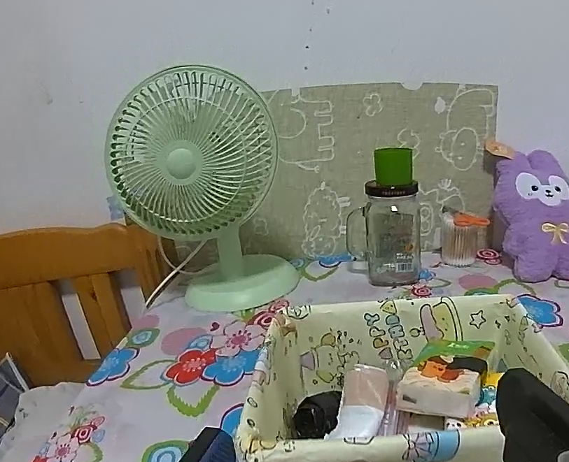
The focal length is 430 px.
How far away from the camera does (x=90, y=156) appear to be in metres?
0.74

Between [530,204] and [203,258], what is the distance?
53.3cm

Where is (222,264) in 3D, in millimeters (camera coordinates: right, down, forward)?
(-92, 47, 629)

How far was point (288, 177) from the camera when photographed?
2.322ft

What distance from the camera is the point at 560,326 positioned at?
41.1cm

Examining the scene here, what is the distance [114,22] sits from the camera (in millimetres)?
666

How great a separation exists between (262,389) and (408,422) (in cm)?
10.0

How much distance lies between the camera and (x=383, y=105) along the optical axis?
25.65 inches

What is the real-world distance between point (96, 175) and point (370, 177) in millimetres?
494

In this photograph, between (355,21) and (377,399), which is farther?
(355,21)

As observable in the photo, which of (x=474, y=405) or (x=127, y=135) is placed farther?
(x=127, y=135)

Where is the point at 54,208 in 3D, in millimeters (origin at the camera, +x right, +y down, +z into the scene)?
(-463, -65, 777)

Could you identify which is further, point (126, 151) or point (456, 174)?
point (456, 174)

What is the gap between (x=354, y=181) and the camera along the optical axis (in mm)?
692

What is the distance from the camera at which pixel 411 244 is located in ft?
1.82

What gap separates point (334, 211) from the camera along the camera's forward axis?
0.71 meters

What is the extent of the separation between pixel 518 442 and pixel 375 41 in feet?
2.15
